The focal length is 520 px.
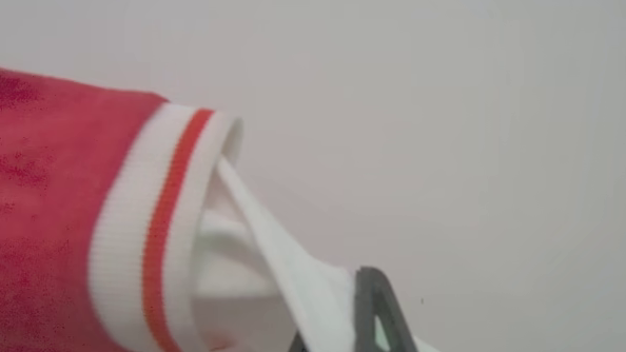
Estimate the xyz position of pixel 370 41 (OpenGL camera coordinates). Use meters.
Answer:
(0.022, 0.051, -0.199)

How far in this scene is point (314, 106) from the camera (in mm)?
197

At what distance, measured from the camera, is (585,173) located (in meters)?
0.206

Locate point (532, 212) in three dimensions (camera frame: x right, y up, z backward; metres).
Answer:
(0.088, -0.015, -0.203)

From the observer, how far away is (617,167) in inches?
8.13

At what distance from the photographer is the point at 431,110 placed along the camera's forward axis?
0.200 metres

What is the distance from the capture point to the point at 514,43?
0.670 feet

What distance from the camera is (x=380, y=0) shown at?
0.657 ft

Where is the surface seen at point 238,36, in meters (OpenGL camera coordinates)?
(-0.028, 0.052, -0.198)

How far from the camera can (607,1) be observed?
0.209m

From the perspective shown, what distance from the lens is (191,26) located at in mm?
197

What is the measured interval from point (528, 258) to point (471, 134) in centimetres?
5.5

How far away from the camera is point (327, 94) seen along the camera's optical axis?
19.8cm

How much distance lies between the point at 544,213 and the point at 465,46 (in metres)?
0.074
